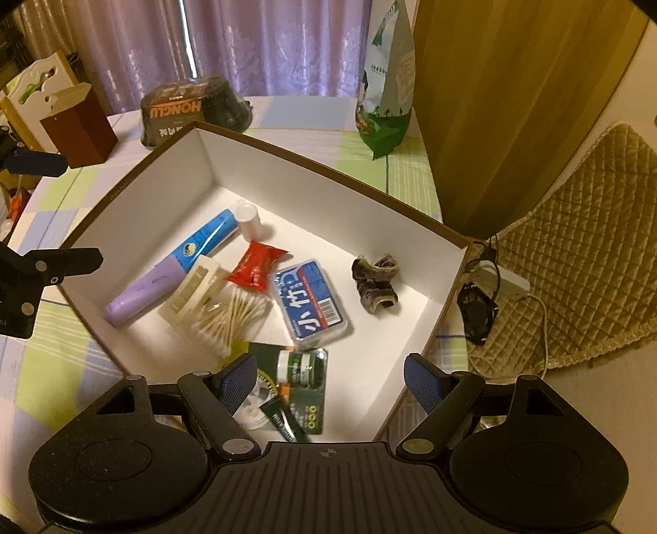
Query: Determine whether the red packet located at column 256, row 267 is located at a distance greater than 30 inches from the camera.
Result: no
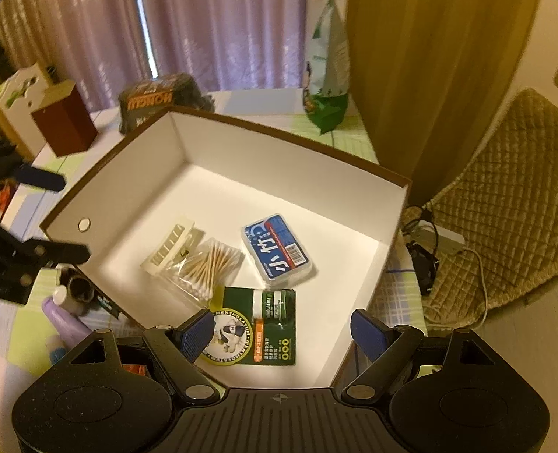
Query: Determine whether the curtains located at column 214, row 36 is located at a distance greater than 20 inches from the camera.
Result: yes
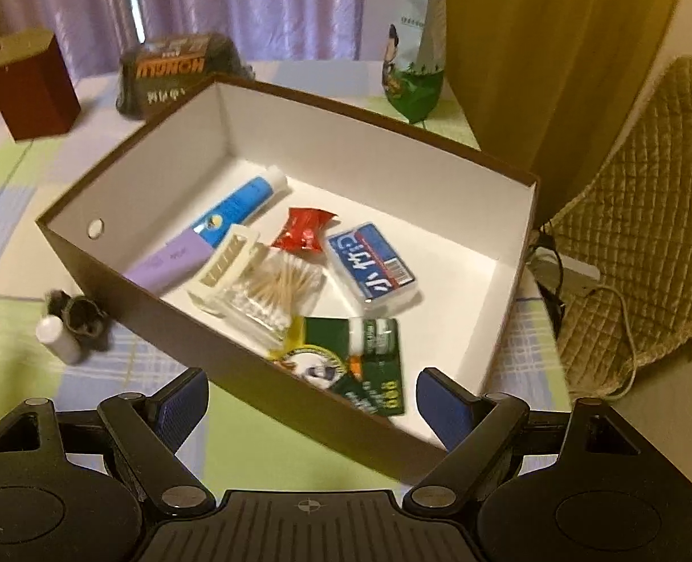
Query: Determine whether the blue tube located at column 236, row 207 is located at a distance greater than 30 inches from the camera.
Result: no
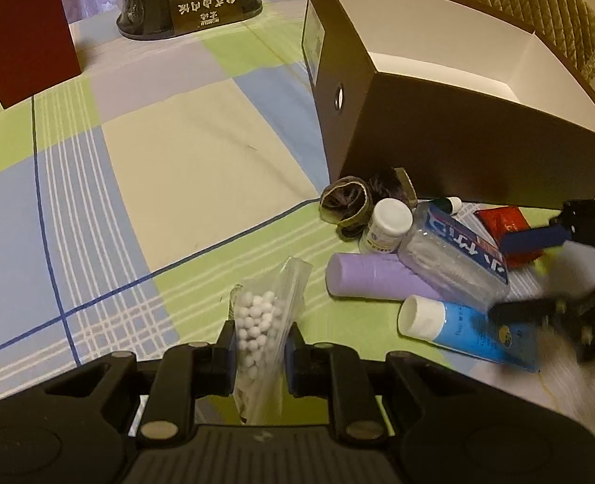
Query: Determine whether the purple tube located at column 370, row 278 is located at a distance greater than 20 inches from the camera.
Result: no
